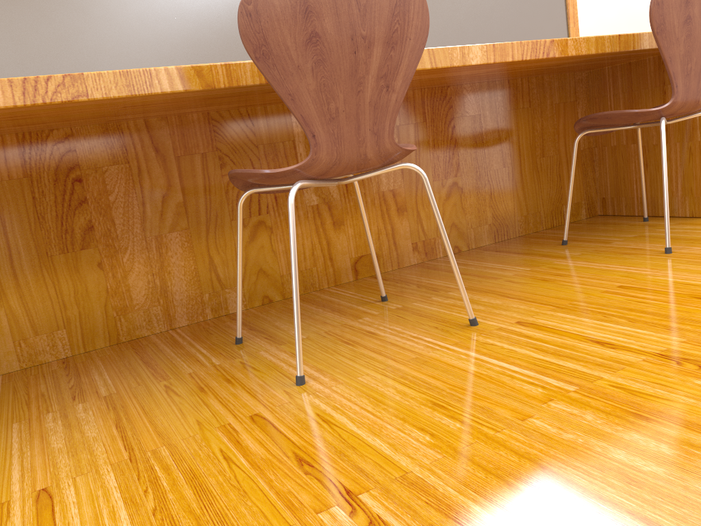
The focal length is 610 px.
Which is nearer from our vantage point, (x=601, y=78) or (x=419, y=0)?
(x=419, y=0)

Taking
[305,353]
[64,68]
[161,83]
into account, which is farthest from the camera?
[64,68]

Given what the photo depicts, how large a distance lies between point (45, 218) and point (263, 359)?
672mm

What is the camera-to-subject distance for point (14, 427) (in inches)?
43.6

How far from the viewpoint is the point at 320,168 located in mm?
1138

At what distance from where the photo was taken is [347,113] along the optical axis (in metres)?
1.13

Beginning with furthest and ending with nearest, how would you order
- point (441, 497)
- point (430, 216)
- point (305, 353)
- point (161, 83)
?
point (430, 216), point (305, 353), point (161, 83), point (441, 497)

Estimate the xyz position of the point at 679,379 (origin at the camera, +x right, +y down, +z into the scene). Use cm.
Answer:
(48, 17, 89)

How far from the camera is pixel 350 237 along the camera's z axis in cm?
188

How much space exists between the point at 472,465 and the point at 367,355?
1.55ft

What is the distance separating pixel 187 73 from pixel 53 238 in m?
0.60

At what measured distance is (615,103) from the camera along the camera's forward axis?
2.24m

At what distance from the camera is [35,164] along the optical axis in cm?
146

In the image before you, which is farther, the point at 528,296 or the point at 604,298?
the point at 528,296

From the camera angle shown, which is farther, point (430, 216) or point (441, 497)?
point (430, 216)

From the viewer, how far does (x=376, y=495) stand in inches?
28.2

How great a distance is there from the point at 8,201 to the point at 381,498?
3.91 ft

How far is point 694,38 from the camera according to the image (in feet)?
5.32

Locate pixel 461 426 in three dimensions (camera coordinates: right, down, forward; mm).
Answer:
(156, 229, 852)

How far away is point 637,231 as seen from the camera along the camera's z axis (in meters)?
1.98

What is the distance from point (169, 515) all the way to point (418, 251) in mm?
1391

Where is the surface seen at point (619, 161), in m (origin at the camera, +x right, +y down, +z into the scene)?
(1.01, -0.38, 2.27)

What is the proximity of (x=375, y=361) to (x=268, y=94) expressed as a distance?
69 cm
